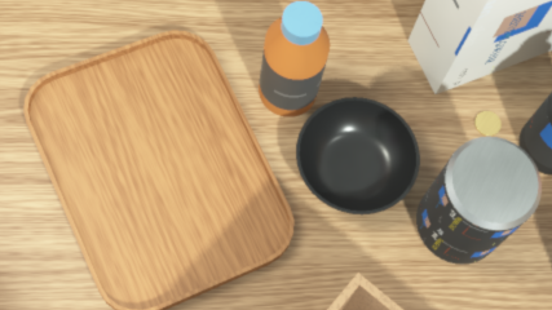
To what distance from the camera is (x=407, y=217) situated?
79.8cm

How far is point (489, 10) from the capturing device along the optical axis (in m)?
0.71

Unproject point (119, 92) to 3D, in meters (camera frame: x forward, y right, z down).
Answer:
(0.816, -0.131, -0.052)

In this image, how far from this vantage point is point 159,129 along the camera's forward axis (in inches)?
31.75

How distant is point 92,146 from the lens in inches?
31.36

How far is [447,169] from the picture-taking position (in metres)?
0.70

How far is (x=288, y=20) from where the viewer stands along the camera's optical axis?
714 mm

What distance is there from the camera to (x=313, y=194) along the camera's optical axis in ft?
2.52

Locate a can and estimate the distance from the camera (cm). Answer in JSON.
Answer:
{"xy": [478, 200], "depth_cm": 69.1}

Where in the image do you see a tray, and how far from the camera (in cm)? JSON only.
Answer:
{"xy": [158, 172], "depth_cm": 79.3}

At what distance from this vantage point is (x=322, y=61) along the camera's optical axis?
745 mm
